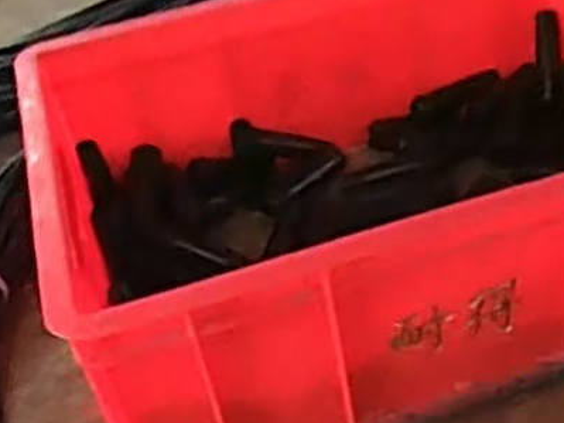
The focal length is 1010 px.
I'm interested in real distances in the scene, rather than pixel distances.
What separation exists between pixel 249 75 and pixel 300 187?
0.087 m

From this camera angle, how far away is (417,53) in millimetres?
747

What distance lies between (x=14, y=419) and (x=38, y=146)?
168 mm

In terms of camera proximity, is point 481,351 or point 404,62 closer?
point 481,351

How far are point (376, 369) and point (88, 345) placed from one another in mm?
157

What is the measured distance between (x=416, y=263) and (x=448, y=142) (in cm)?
25.6

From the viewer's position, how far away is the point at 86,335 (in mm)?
480

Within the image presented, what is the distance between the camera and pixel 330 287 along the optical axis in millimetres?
503

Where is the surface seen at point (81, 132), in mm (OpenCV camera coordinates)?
(-136, -53, 709)

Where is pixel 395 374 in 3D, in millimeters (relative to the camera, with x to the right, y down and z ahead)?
(62, 89, 548)

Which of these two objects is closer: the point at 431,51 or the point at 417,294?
the point at 417,294

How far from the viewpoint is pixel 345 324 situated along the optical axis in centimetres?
52.1

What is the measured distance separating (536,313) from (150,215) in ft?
0.973

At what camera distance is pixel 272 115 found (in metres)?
0.748

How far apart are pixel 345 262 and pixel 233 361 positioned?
77 mm

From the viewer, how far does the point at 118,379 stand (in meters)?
0.498

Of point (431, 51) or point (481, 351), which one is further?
point (431, 51)

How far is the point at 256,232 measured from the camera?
2.397ft

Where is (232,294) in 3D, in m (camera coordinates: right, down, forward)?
(-0.024, 0.041, 0.489)

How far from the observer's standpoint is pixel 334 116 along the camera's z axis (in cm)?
75.5

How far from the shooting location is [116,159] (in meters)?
0.725
